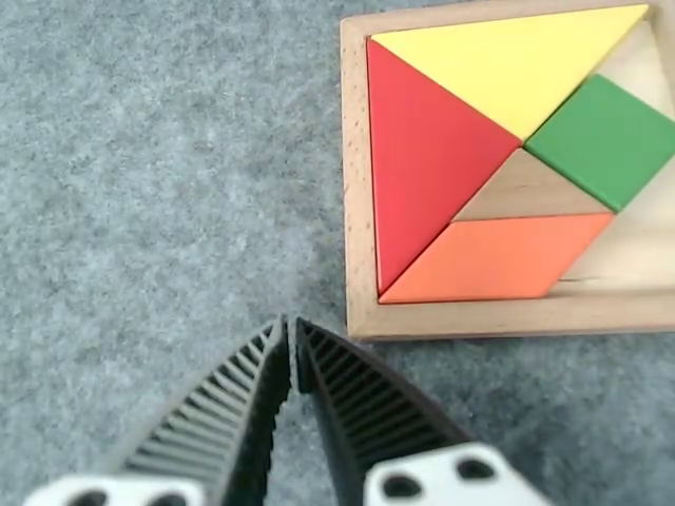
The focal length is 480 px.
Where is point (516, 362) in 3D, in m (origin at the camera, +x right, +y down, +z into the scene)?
(0.055, 0.034, 0.146)

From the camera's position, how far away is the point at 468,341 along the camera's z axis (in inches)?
5.86

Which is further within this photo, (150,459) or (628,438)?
(628,438)

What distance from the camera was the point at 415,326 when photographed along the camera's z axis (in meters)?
0.142

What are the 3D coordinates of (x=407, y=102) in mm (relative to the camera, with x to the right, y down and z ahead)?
(24, -50, 159)

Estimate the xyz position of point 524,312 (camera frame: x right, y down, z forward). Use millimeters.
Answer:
(55, 18, 140)

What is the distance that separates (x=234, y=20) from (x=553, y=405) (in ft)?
0.583

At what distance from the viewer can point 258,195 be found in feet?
0.552

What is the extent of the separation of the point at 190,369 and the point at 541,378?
0.364 ft

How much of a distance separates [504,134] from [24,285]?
0.173 meters

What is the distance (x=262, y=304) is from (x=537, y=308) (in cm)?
8.6

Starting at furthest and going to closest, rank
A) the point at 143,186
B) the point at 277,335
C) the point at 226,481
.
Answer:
the point at 143,186 > the point at 277,335 > the point at 226,481

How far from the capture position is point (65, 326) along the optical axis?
0.542 feet

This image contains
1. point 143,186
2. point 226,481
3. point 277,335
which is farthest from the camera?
point 143,186

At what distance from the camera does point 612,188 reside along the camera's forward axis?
14.4cm

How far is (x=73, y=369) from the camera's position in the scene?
0.529 feet

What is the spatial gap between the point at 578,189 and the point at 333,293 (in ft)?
0.271

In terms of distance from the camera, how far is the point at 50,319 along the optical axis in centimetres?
16.6

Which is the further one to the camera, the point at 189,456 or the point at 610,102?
the point at 610,102

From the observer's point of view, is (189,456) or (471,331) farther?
(471,331)

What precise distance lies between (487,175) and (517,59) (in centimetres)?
4.1

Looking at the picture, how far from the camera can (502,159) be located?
15.2 cm

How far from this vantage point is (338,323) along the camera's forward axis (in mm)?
154
